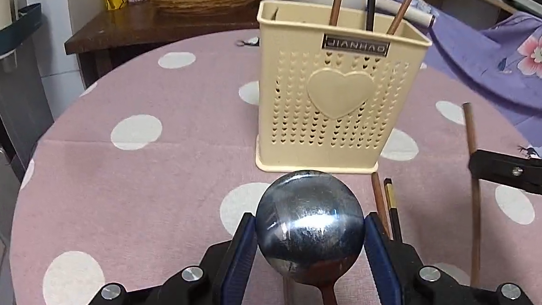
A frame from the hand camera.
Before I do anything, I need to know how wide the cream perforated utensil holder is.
129mm
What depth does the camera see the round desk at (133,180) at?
251mm
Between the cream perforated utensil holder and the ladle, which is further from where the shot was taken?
The cream perforated utensil holder
